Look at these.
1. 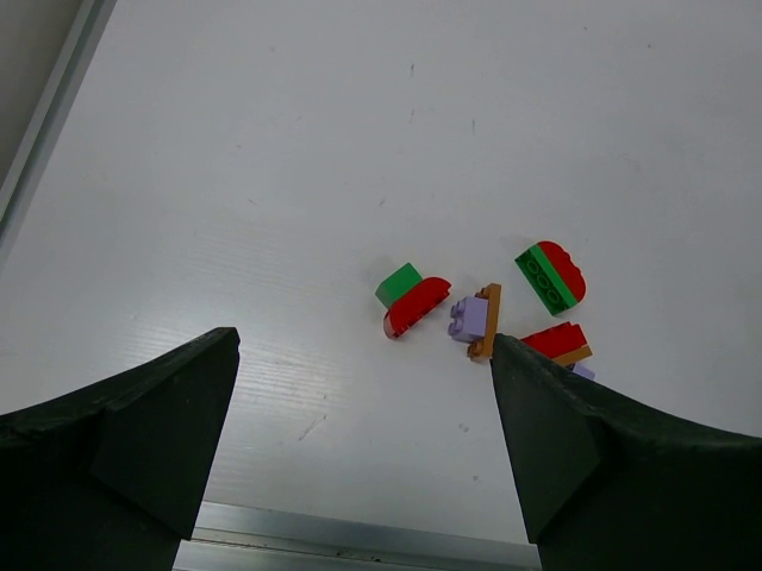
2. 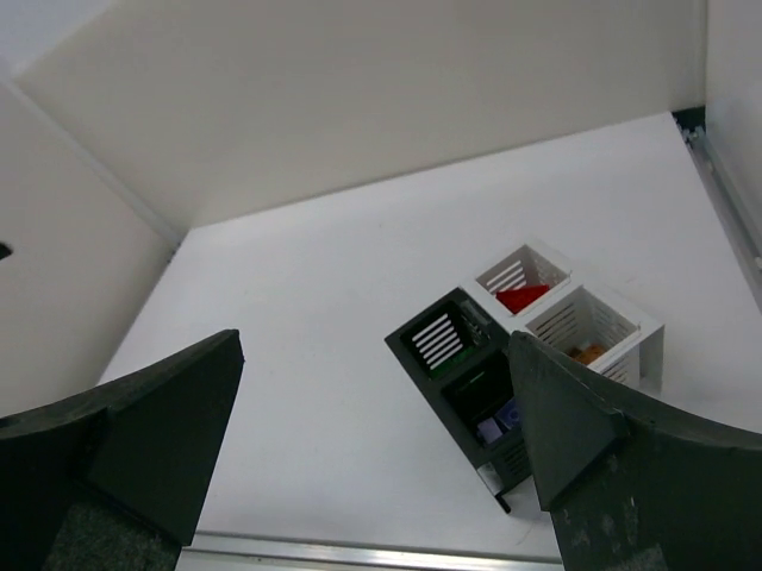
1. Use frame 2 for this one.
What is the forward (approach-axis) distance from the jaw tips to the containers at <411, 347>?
213 mm
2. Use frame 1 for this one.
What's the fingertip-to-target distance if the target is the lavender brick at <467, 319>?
245 mm
